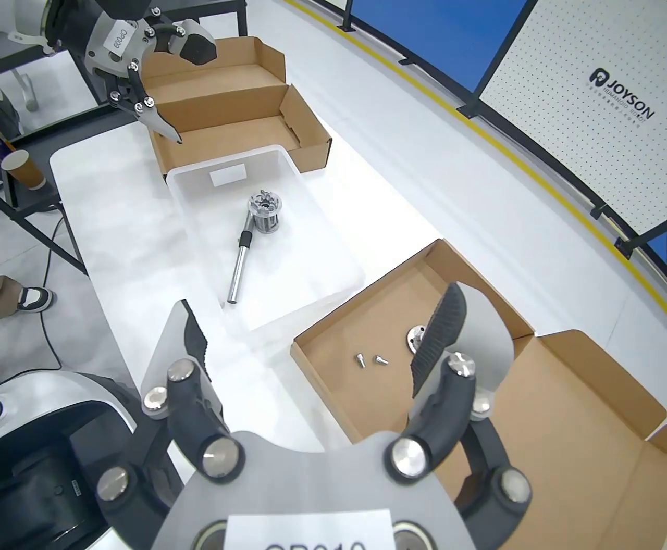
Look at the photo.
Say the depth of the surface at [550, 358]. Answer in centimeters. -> 33.9
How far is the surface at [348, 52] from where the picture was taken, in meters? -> 2.077
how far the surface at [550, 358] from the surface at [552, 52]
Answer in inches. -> 78.6
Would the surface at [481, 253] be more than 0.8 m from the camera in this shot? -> yes
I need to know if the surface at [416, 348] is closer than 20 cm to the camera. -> no
